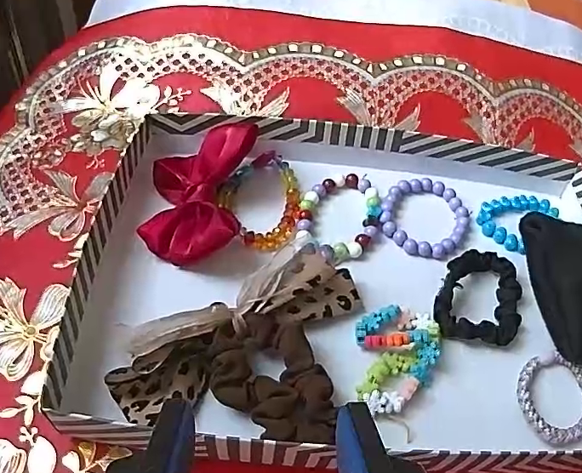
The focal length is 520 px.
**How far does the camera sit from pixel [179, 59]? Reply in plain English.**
The camera sees pixel [179, 59] at a depth of 43.1 cm.

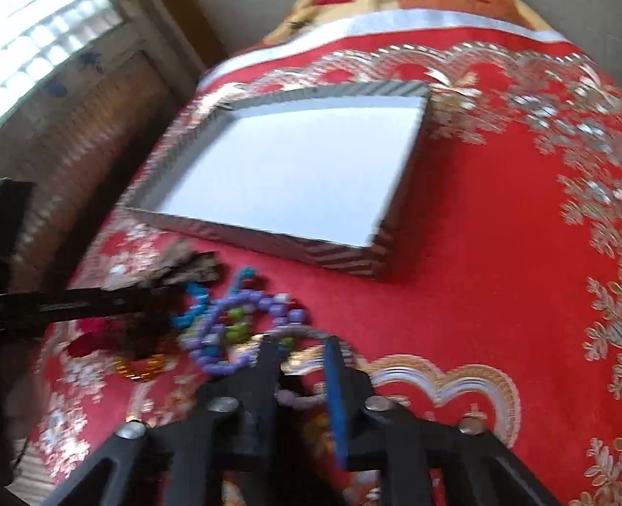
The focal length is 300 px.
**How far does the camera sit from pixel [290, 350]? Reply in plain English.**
The camera sees pixel [290, 350] at a depth of 18.9 cm.

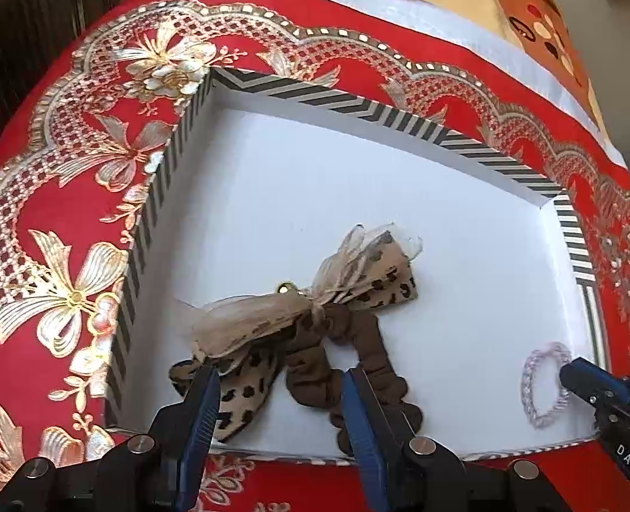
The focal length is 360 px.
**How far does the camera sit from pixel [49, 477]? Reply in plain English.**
The camera sees pixel [49, 477] at a depth of 5.3 cm.

